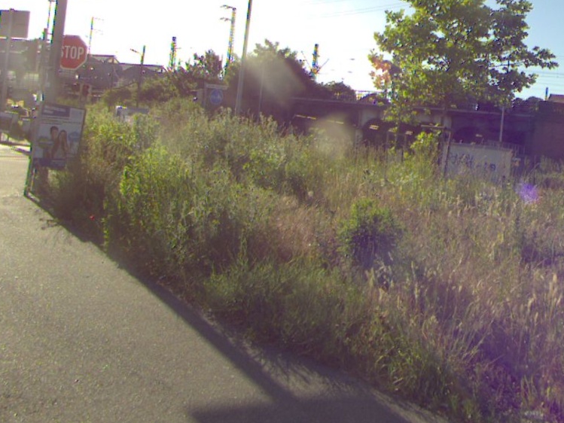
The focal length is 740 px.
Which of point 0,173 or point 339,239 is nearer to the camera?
point 339,239

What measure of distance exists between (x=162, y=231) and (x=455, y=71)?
10741 mm

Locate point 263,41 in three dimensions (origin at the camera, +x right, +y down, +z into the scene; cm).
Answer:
(-149, -1485, 6765)

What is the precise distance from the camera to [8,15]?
36243 millimetres

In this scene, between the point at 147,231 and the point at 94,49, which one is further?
the point at 94,49

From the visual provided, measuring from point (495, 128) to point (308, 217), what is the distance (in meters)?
48.0

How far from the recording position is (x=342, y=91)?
239 ft

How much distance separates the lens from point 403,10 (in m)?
17.7

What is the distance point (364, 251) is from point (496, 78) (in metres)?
11.0

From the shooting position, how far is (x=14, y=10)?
3583 cm

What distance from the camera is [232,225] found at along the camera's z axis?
252 inches

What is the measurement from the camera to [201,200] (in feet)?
21.4

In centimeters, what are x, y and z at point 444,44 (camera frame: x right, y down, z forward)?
(347, -341, 1540)

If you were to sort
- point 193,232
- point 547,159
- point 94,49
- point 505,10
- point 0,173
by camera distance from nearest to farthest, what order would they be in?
point 193,232 < point 0,173 < point 505,10 < point 94,49 < point 547,159

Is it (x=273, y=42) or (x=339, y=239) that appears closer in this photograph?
(x=339, y=239)

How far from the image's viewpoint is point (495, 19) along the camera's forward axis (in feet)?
52.0

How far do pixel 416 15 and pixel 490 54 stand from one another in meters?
1.97

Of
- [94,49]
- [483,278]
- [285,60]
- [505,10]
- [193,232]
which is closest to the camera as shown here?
[483,278]

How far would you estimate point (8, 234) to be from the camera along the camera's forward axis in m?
7.92

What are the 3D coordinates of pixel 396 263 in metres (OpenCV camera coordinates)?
(0.96, 0.42, 6.16)

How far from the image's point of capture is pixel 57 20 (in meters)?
10.9

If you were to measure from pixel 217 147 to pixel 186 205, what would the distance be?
19.2ft

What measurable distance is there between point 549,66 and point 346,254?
1215 centimetres
